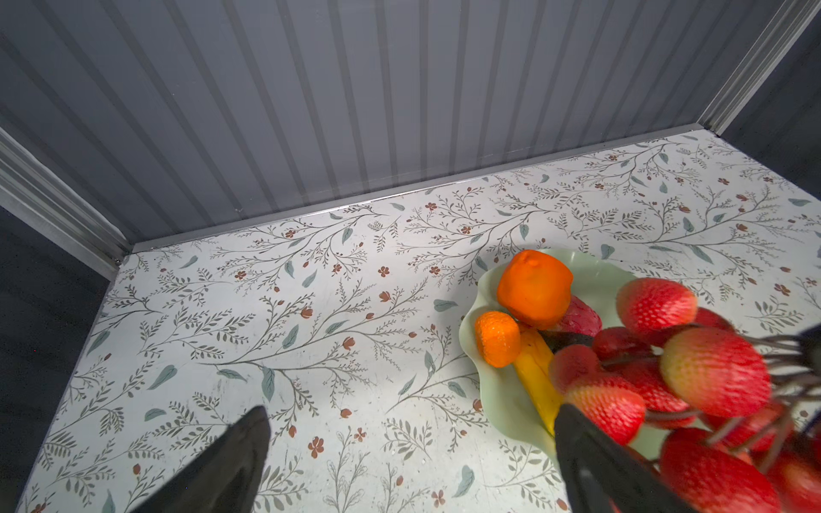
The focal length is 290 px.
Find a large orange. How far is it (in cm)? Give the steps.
Position in the image: (537, 280)
Edge pixels: (520, 321), (552, 256)
Size in pixels = √((552 - 520)² + (321 - 256)²) = 72 px
Real size ≈ 6.9 cm
Depth = focal length × real size / size in pixels = 290 × 6.9 / 72 = 27.8 cm
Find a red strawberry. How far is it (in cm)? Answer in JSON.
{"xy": [657, 303], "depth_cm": 16.9}
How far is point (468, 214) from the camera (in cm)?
48.1
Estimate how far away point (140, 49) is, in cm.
32.9
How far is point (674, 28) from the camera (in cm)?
47.5
